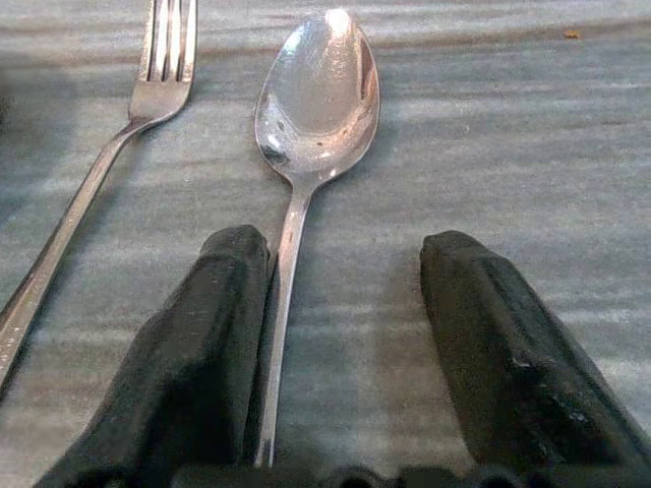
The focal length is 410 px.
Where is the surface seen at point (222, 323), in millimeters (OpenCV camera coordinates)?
(-17, 14, 70)

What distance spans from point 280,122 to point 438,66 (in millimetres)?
71

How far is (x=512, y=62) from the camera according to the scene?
0.157 m

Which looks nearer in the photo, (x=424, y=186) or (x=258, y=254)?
(x=258, y=254)

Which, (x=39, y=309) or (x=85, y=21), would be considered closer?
(x=39, y=309)

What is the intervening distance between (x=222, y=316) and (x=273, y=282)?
0.031m

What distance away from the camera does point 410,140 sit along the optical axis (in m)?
0.131

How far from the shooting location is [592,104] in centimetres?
13.7

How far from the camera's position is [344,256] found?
0.345 feet

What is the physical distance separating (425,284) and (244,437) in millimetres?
52

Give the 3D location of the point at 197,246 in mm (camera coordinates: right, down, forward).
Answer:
(-34, 2, 110)

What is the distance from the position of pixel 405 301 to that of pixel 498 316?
0.028m

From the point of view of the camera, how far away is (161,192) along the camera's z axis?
0.409ft

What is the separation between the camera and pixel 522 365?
62 millimetres

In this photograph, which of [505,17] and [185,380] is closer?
[185,380]

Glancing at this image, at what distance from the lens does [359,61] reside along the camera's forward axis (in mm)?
133

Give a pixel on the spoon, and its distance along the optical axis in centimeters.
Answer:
(318, 92), 13.3 centimeters

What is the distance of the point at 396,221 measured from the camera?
0.111 metres
